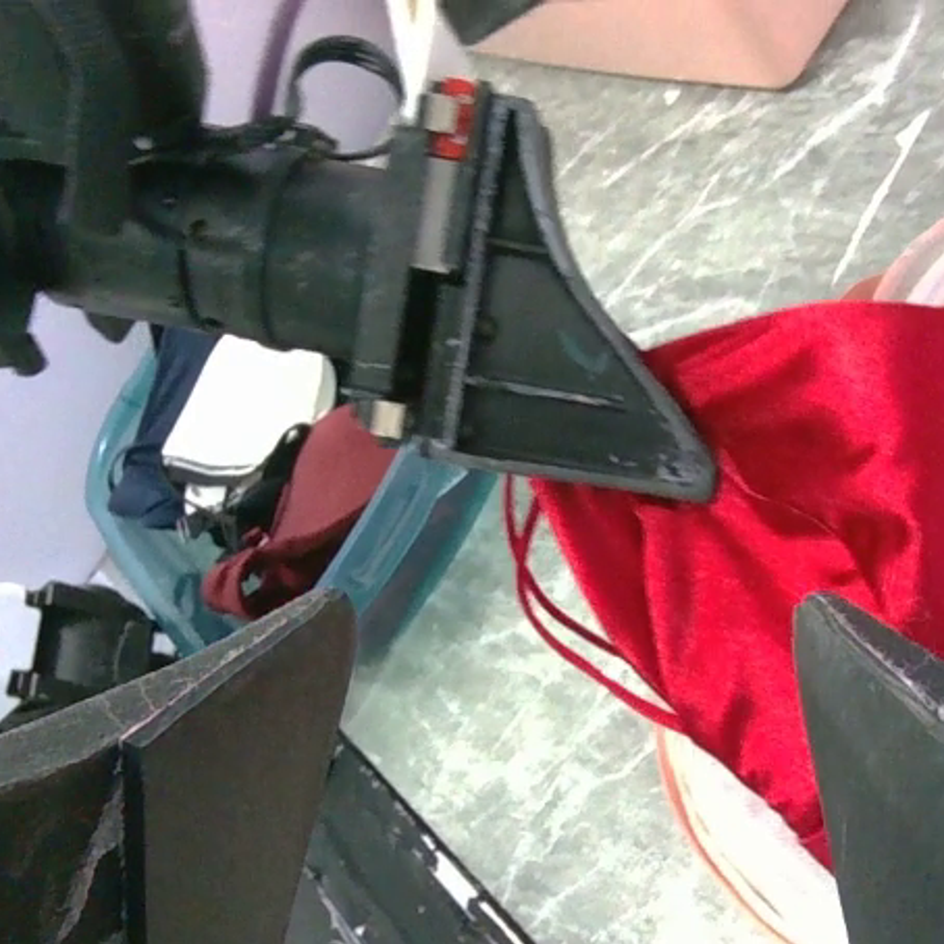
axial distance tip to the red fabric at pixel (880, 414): 0.081 meters
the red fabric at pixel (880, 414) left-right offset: Right: 0.075 meters
